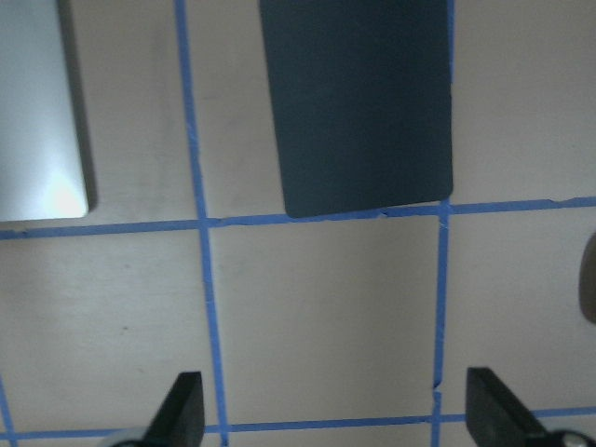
What's the range from the camera to the surface at 214,61, in m? Number only.
Answer: 0.390
What's the range from the camera to the surface at 15,247, in m? Number only.
Answer: 0.435
What's the range from the camera to the surface at 53,325, in m? Number only.
Answer: 0.456
What's the range from the camera to the surface at 96,134, in m? Number only.
Answer: 0.407
What's the range from the camera to the surface at 353,254, in m? Number only.
Answer: 0.435
What's the range from the camera to the surface at 533,74, in m? Number only.
Answer: 0.392
Determine the distance from the surface at 96,134 to the surface at 15,247. In m, please. Number only.
Answer: 0.148
Distance of the surface at 556,300 from the lens, in m? Number only.
Answer: 0.447
